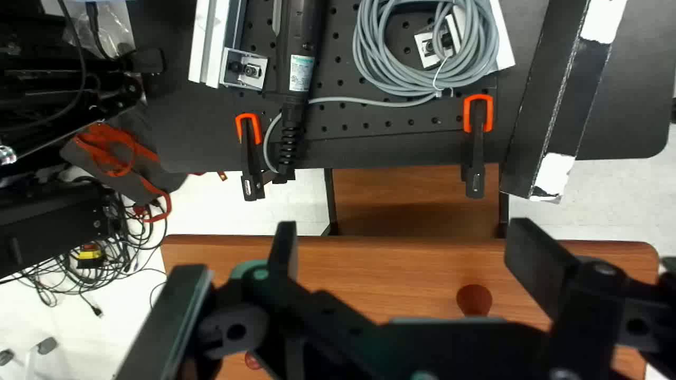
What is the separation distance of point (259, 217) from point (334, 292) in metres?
0.94

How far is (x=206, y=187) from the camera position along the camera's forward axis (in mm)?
1423

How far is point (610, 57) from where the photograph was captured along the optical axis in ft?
1.23

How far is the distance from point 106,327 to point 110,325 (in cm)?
2.9

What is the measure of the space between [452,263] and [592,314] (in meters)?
0.37

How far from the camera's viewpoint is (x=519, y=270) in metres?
0.15

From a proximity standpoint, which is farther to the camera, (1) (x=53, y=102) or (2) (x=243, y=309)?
(1) (x=53, y=102)

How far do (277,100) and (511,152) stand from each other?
272 mm

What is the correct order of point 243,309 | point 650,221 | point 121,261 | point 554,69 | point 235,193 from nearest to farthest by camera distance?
point 243,309 → point 554,69 → point 650,221 → point 235,193 → point 121,261

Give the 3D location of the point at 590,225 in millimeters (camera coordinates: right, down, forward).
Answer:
(701, 95, 1083)

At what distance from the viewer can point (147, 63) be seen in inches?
19.67

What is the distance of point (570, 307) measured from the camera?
0.09 m

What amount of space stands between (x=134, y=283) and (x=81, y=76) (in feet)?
4.66

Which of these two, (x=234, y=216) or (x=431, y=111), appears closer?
(x=431, y=111)

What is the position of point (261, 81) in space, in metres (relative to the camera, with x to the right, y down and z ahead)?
(-0.095, -0.133, 0.468)

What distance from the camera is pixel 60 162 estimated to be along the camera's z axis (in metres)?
1.52

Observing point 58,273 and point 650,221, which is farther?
point 58,273

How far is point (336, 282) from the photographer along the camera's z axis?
49.7 centimetres

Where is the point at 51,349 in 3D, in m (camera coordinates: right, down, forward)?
(-1.420, 0.780, 1.913)

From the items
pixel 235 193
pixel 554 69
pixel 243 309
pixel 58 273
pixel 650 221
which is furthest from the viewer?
pixel 58 273

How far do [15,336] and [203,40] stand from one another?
233.2cm

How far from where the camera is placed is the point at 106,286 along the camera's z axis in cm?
168.8

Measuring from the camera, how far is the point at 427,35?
0.41m
